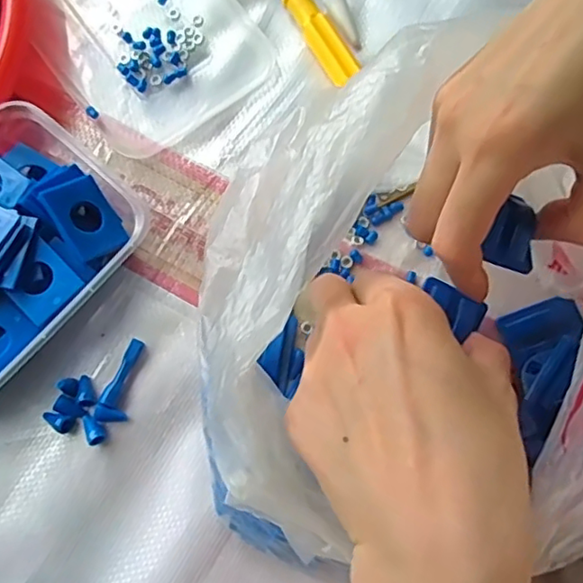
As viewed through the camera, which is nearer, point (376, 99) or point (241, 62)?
point (376, 99)

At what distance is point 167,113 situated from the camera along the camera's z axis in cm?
36.5

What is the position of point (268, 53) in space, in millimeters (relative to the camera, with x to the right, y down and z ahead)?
(-14, -148, 372)

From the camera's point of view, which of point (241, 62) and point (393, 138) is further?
point (241, 62)

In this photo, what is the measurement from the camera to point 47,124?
13.08 inches

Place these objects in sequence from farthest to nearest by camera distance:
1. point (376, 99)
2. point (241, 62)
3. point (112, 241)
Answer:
point (241, 62) → point (112, 241) → point (376, 99)

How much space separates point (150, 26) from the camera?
372 millimetres

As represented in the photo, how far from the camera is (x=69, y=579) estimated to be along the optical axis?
307 millimetres

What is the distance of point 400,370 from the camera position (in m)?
0.205

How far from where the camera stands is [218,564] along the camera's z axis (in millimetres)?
302

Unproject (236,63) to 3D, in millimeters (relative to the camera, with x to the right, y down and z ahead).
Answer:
(-33, -142, 371)

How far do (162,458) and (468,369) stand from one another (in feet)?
0.585

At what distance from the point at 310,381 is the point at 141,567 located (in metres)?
0.153

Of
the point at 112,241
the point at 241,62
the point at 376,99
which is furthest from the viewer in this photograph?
the point at 241,62

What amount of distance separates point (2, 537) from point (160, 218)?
0.186 metres

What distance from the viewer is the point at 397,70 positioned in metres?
0.246

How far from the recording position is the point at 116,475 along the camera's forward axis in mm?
317

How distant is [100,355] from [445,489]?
0.707 feet

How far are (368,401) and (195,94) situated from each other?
24.1 cm

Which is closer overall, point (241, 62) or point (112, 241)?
point (112, 241)

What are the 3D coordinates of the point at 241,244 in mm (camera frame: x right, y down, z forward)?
(-21, -21, 262)

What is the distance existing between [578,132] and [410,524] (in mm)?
155

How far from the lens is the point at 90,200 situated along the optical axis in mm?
327
